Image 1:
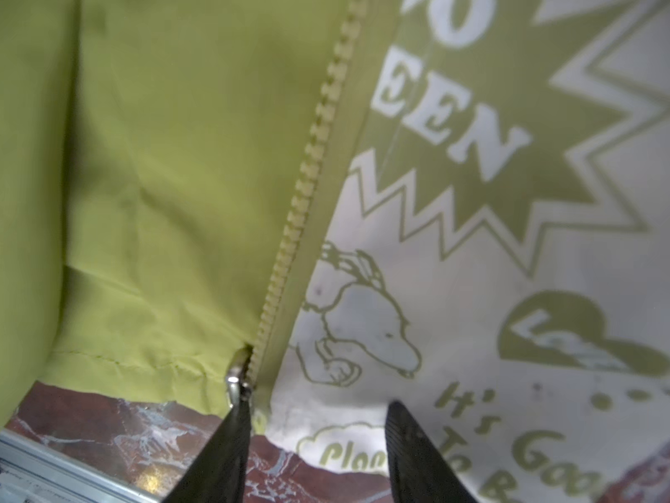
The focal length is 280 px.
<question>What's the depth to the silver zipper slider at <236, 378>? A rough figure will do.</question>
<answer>10 cm</answer>
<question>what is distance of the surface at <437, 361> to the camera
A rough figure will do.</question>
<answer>9 cm</answer>
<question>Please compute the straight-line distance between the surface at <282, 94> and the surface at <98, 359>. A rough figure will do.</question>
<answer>12 cm</answer>
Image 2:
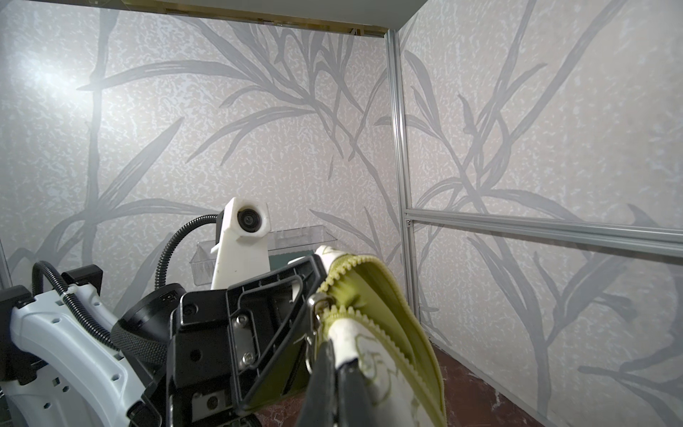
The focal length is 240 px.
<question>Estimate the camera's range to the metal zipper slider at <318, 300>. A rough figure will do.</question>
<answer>11 cm</answer>
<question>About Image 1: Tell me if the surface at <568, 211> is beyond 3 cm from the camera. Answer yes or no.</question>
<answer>yes</answer>
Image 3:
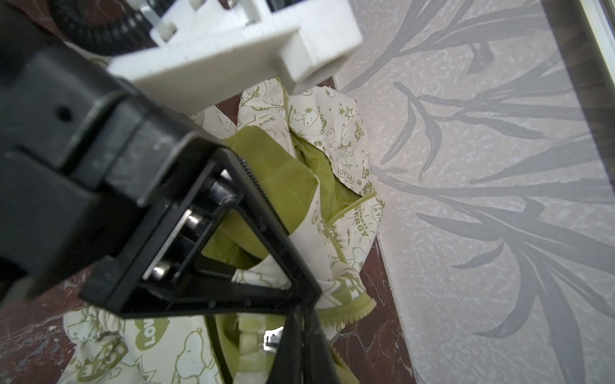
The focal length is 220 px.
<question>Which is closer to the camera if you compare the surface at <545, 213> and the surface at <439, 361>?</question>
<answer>the surface at <545, 213></answer>
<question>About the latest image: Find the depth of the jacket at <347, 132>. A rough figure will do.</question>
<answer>47 cm</answer>
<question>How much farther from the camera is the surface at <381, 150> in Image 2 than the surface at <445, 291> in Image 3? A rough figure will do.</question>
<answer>35 cm</answer>
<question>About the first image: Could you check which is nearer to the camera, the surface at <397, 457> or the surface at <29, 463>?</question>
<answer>the surface at <397, 457></answer>
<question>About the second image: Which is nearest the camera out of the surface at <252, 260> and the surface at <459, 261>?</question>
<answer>the surface at <252, 260></answer>
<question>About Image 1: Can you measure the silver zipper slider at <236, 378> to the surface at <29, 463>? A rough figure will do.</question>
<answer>22 cm</answer>
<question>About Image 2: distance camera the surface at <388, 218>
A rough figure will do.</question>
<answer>84 cm</answer>
